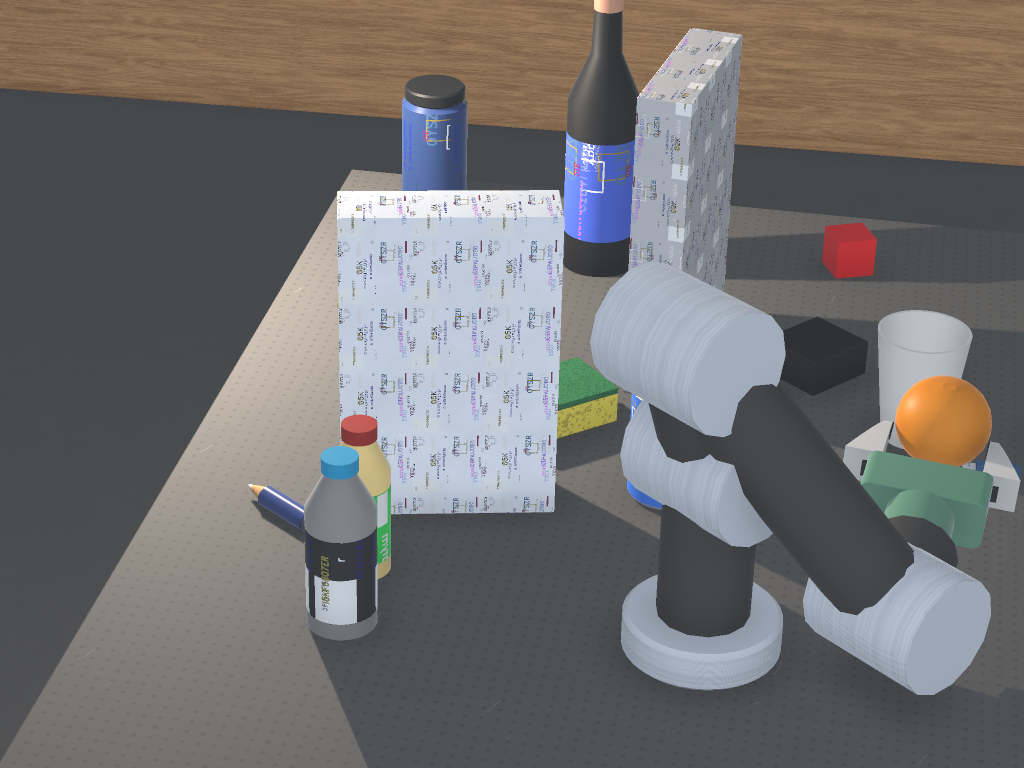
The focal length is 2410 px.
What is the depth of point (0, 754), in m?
3.072
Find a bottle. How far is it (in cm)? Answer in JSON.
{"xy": [600, 153], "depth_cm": 246.1}
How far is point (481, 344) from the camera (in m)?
2.035
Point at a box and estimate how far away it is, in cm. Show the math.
Position in the image: (454, 342)
Edges: (339, 352), (559, 352)
Apparent size = 559 - 339 = 220 px
True size ≈ 18.6 cm
Depth = focal length × true size / apparent size = 2410 × 18.6 / 220 = 203.8 cm
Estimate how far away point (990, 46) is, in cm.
466.6
